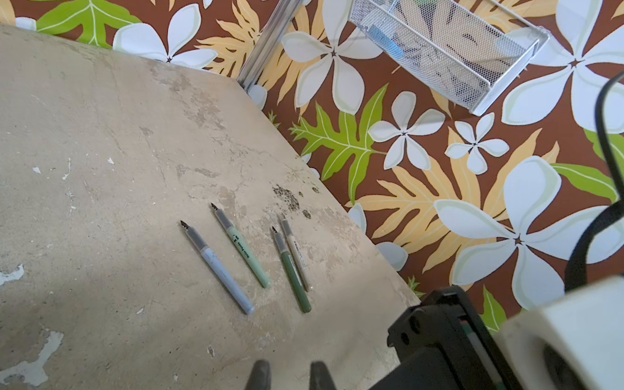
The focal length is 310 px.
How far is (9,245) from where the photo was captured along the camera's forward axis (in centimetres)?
21.9

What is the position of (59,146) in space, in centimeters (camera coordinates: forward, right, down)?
(30.4, -26.1, -4.6)

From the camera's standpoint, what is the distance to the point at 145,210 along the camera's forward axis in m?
0.323

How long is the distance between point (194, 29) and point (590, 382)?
0.705 metres

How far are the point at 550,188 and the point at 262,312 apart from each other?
51.5cm

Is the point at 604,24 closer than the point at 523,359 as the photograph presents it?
No

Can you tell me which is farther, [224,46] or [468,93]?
[224,46]

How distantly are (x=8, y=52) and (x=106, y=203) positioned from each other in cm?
22.3

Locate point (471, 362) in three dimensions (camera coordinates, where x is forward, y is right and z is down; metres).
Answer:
(0.129, 0.063, 0.063)

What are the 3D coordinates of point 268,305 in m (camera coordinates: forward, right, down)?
(0.351, -0.052, 0.118)

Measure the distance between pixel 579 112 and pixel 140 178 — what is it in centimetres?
64.7

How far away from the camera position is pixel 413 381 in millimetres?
125

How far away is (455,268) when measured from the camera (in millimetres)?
641

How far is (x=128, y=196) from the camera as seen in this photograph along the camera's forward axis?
320 mm

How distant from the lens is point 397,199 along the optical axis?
2.232ft

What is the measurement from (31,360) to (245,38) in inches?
27.37

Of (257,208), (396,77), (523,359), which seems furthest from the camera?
(396,77)

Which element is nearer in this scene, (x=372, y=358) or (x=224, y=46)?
(x=372, y=358)

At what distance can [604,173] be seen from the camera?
1.703ft

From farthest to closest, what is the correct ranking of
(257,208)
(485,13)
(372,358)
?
1. (485,13)
2. (257,208)
3. (372,358)

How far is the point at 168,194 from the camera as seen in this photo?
0.359 metres

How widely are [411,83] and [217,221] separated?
1.531 ft

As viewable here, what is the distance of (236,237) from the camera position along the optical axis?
37.5 centimetres
